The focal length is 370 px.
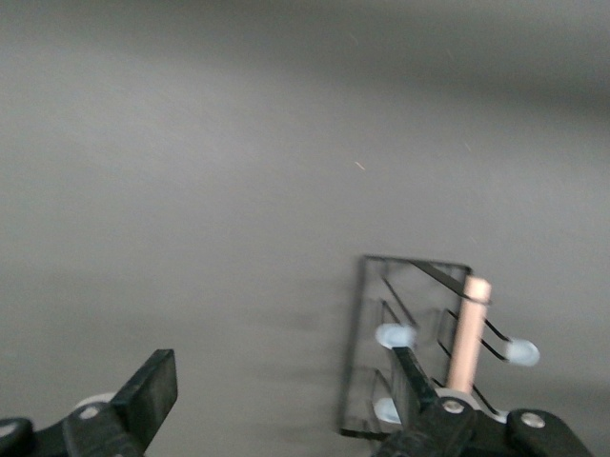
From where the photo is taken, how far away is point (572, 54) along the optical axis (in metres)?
0.434

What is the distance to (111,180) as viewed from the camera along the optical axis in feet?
1.477

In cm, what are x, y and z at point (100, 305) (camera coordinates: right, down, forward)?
(-25.9, 9.1, 45.9)

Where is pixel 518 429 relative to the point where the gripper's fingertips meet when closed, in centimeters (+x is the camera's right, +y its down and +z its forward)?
(6.4, -1.2, -7.0)

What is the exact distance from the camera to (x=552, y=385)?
1.498ft

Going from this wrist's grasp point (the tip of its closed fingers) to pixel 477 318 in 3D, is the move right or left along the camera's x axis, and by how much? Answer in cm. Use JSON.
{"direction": "right", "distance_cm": 15.1}

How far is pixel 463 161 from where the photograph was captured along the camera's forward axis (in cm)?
44.4

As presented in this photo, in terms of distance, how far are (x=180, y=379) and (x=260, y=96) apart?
36.4 centimetres

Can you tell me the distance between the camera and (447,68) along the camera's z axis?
0.437m

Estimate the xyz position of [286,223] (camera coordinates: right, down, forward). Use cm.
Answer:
(-2.6, -1.1, 45.0)

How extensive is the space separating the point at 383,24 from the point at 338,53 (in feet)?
0.208

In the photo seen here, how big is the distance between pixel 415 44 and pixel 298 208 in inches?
9.41

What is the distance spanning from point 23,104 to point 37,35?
8.4 centimetres

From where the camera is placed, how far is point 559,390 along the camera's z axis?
1.498 feet

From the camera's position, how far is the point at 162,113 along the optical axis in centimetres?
44.5

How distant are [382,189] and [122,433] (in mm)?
395

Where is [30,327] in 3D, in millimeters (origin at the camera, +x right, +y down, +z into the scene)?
(-349, 119, 462)

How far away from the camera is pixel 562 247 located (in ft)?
1.467

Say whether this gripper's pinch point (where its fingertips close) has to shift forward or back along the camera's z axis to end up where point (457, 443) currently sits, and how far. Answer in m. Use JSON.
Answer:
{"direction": "back", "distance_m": 0.074}

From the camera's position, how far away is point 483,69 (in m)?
0.436

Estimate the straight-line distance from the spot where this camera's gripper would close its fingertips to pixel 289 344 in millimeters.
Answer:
304

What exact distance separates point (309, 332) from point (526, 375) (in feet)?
0.907
